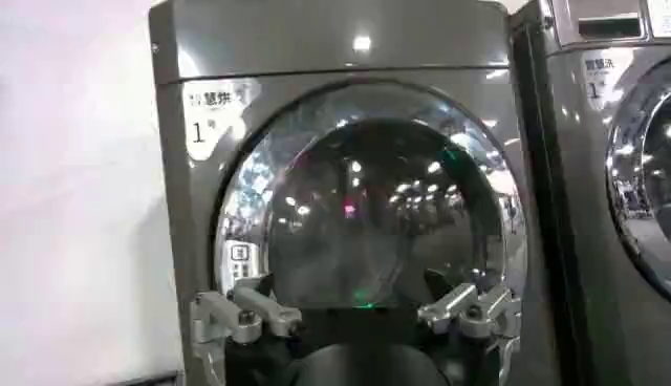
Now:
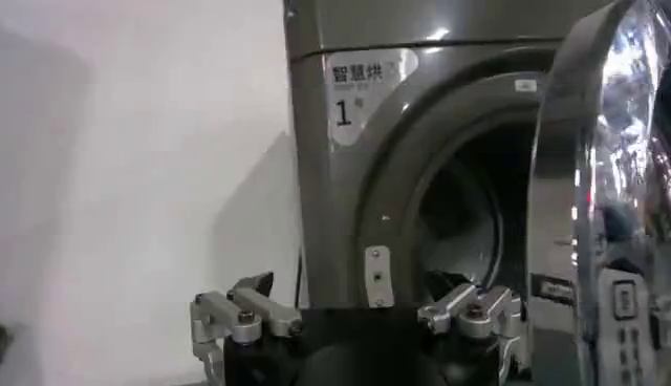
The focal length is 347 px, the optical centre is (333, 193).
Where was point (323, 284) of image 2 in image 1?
[186, 277]
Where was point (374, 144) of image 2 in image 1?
[226, 158]
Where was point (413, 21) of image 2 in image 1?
[258, 56]
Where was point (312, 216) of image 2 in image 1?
[176, 219]
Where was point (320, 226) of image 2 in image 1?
[182, 227]
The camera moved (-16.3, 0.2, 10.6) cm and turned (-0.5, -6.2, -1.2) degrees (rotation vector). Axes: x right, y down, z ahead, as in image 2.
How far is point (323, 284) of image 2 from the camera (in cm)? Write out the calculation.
Match in image 1: (186, 277)
Lens distortion: small
With the camera's turn undone = (186, 277) rotated by (0.5, 6.2, 1.2) degrees = (227, 268)
Shift in x = 227 − 323 = -96 px
Pixels from centre = 227 − 333 = -106 px
Depth = (focal length × move right − pixels from centre × move ahead) ÷ shift = (347 × (-16.3) − (-106) × 10.6) ÷ (-96) = (-5656.1 − (-1123.6)) ÷ (-96) = -4532.5 ÷ (-96) = 47.2 cm
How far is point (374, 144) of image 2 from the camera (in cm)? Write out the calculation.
Match in image 1: (226, 158)
Lens distortion: small
With the camera's turn undone = (226, 158) rotated by (0.5, 6.2, 1.2) degrees = (267, 154)
Shift in x = 267 − 374 = -107 px
Pixels from centre = 267 − 333 = -66 px
Depth = (focal length × move right − pixels from centre × move ahead) ÷ shift = (347 × (-16.3) − (-66) × 10.6) ÷ (-107) = (-5656.1 − (-699.6)) ÷ (-107) = -4956.5 ÷ (-107) = 46.3 cm
